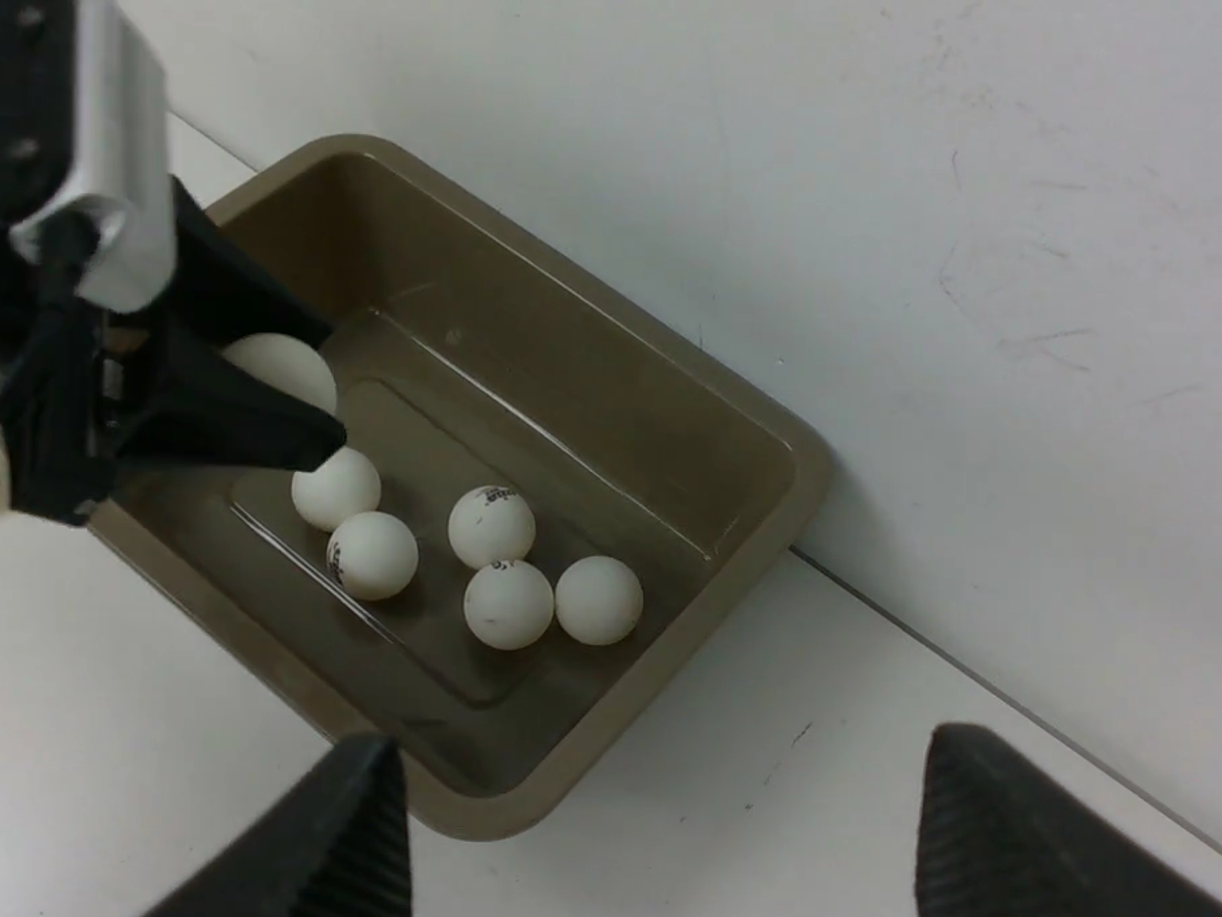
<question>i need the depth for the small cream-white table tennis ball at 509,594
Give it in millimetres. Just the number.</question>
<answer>524</answer>
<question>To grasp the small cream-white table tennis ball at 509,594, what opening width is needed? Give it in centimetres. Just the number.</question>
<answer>3.9</answer>
